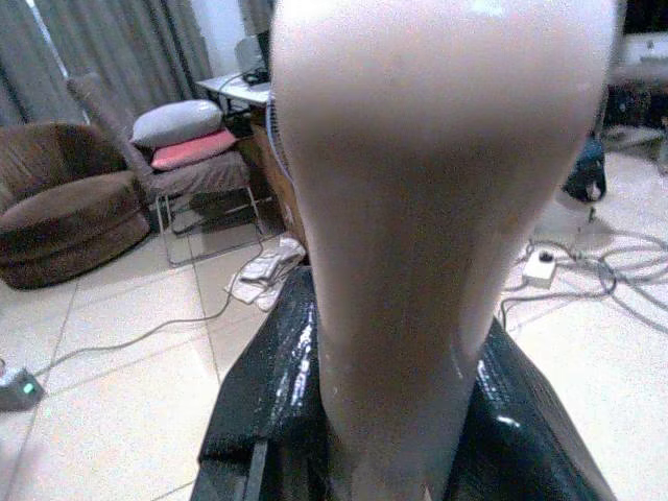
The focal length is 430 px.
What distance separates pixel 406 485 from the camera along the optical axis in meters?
0.06

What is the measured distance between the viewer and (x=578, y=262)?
1.25m

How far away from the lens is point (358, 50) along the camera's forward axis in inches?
1.80

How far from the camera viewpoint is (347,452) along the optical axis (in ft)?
0.20

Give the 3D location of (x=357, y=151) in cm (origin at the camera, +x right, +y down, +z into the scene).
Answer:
(0.3, -1.2, 5.2)

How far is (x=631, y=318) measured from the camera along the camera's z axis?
1.03m

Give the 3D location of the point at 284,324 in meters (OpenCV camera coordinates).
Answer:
(-0.008, 0.011, 0.065)

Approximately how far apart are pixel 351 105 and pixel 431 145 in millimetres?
11

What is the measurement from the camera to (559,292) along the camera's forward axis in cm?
115.8

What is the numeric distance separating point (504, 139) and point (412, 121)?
0.01m

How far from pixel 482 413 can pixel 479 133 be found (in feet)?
0.12

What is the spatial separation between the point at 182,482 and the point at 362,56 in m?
1.06

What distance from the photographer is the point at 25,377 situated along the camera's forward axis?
1204 mm

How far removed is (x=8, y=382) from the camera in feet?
3.81

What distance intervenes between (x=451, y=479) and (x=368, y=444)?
0.01 metres

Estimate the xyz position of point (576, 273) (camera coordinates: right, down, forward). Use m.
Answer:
(0.695, 0.066, 1.209)

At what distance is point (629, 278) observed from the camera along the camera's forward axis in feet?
3.78

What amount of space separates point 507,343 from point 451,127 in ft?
0.13
